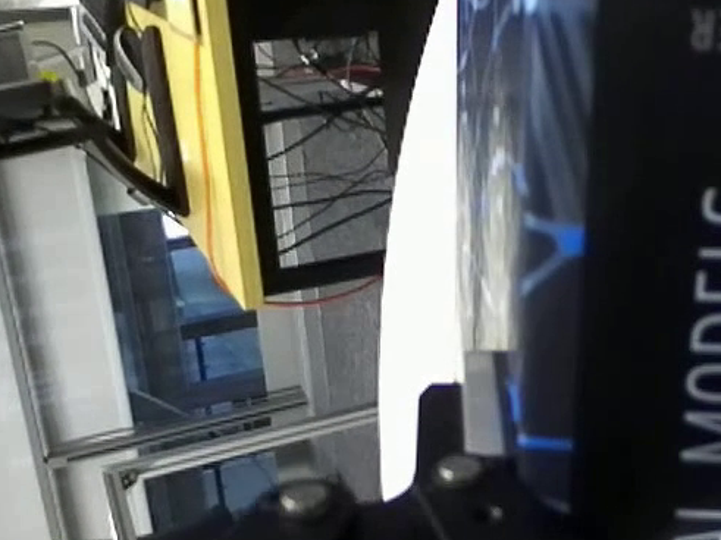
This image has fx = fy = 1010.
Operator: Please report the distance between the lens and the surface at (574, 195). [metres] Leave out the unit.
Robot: 0.104
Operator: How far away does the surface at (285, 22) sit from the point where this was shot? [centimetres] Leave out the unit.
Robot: 197.2
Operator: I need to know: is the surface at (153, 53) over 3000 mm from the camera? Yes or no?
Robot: no
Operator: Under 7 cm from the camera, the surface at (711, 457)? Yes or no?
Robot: no
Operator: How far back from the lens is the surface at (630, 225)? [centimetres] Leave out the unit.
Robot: 10.4
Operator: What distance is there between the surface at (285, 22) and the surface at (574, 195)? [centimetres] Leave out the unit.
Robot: 193.2
